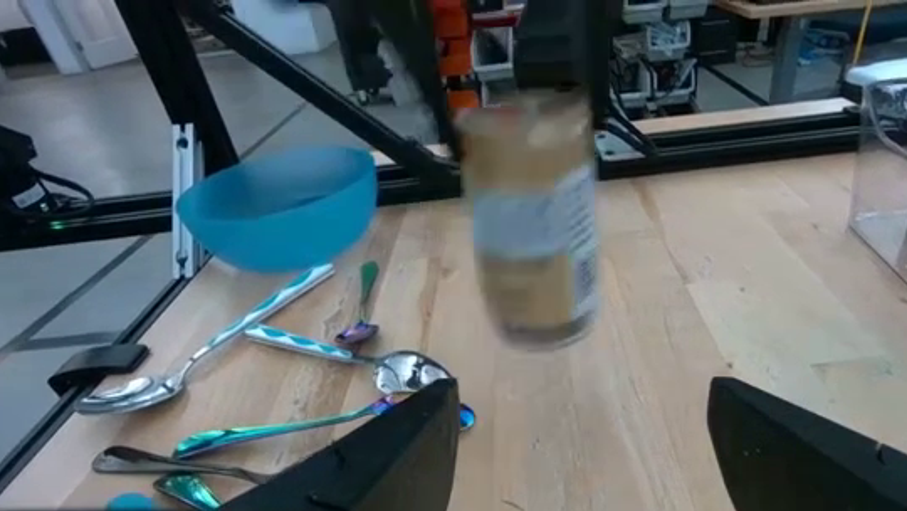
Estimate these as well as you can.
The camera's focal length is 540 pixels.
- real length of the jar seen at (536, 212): 4.6 inches.
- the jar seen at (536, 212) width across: 2.2 inches.
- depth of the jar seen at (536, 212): 9.1 inches.
